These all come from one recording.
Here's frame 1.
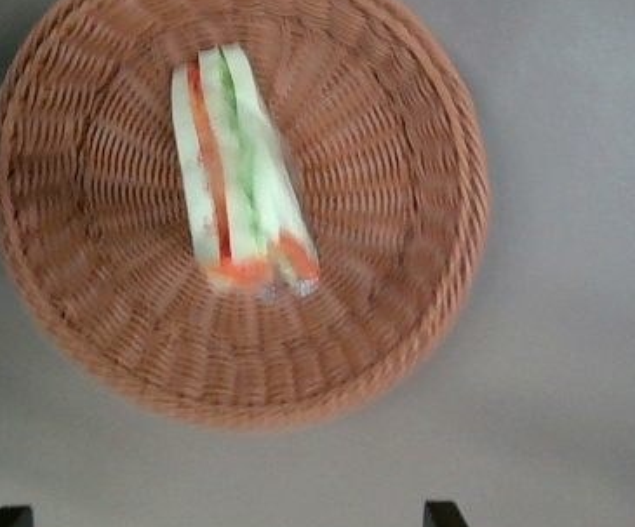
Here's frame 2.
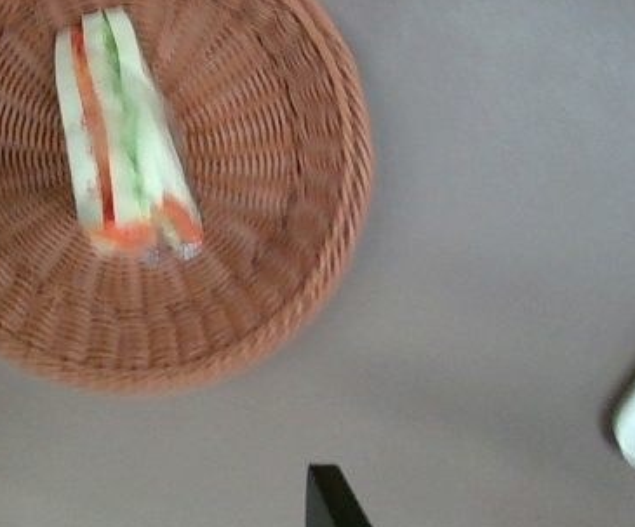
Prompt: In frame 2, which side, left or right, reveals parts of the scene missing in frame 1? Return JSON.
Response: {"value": "right"}

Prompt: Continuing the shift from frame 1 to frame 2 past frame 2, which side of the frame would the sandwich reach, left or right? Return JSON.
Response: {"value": "left"}

